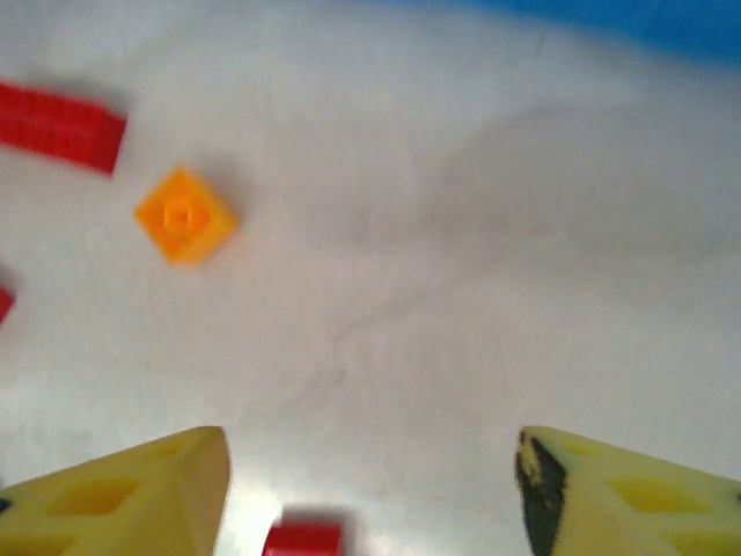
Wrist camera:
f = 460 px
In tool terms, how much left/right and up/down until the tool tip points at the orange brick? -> left: 82 millimeters, up: 10 millimeters
